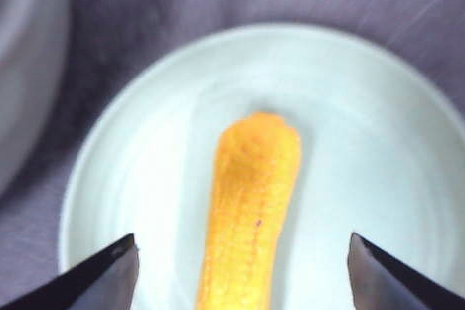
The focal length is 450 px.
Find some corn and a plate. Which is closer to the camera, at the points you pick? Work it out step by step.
Corn: pixel (246, 239), depth ~ 19.2 cm
Plate: pixel (395, 141), depth ~ 22.9 cm
Depths: 19.2 < 22.9
Answer: corn
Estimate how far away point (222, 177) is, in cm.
19.7
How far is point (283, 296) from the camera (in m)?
0.227
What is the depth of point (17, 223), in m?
0.232
